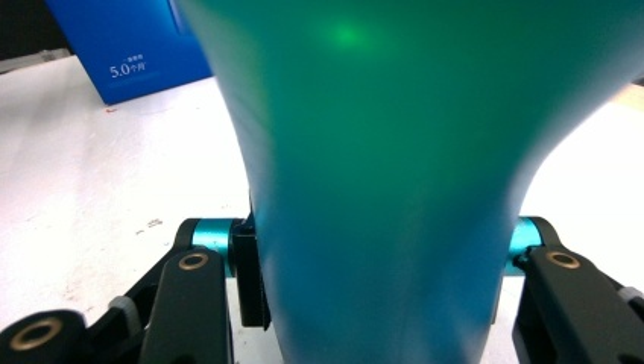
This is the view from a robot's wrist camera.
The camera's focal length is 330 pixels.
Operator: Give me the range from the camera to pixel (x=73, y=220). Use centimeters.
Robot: 21.3 centimeters
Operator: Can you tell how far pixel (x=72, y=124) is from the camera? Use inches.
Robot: 12.3 inches
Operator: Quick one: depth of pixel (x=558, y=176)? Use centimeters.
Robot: 20.6 centimeters
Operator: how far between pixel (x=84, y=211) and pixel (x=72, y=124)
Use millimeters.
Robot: 143 millimeters
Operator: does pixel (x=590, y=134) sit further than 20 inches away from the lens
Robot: no
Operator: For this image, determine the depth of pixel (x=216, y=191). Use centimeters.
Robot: 22.1 centimeters
